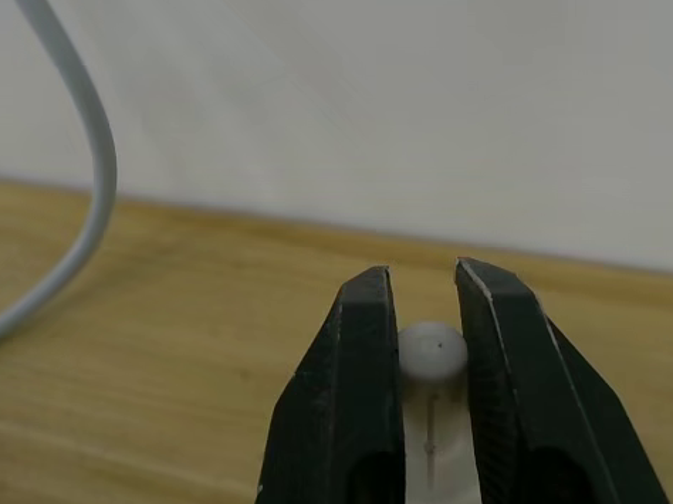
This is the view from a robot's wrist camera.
(1) What's the depth of the small white cap at (430,351) in this frame? In centimetres, please. Just the number.
Solution: 8.5
(2) Tell me how far into the scene pixel (246,330) sits, measured from the camera. In centimetres, please. Just the number.
Solution: 19.7
(3) Quick one: depth of pixel (368,330)? In centimetres, please. Just the number.
Solution: 7.5
(4) Judging from the image, how far is pixel (327,247) from the small white cap at (430,351)? In centimetres, please. Just the number.
Solution: 13.4
(5) How far does pixel (553,261) sit from pixel (246,330)? In centimetres, please. Just the number.
Solution: 11.7
(6) I'd like the distance from the camera to pixel (13,220). In centimetres, please. Just the number.
Solution: 24.2
(7) At what distance from the camera does pixel (243,85) appear? In centimetres, please. Just the number.
Solution: 19.5
